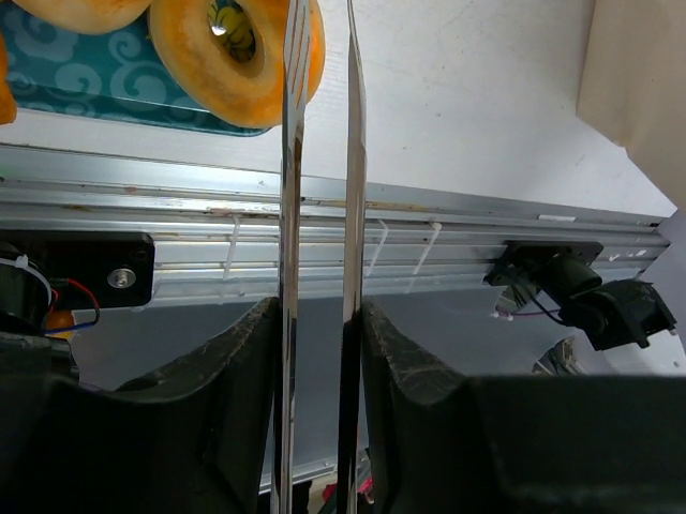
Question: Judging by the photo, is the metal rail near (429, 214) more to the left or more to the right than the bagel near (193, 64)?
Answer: Right

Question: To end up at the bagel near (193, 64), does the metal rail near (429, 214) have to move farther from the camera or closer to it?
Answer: Closer

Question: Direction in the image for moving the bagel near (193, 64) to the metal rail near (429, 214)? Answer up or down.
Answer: Down

